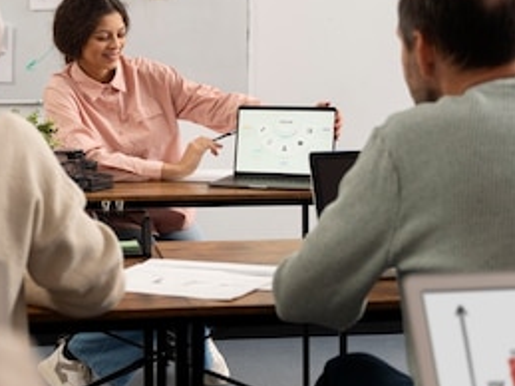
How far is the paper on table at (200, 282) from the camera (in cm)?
269.9
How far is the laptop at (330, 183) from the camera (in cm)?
344.1
